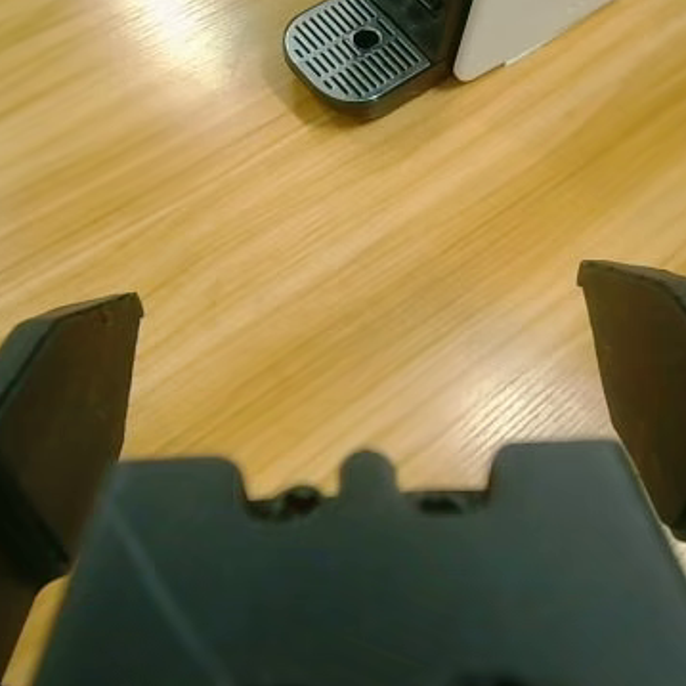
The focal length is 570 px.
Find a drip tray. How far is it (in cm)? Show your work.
Position in the image: (352, 56)
Edges: (308, 9), (401, 103)
Apparent size = sqrt((401 - 308)**2 + (103 - 9)**2) = 132 px
True size ~ 8.9 cm
Depth = focal length * true size / apparent size = 570 * 8.9 / 132 = 38.4 cm
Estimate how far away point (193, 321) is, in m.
0.326
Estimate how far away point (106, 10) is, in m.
0.397
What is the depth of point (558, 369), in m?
0.333
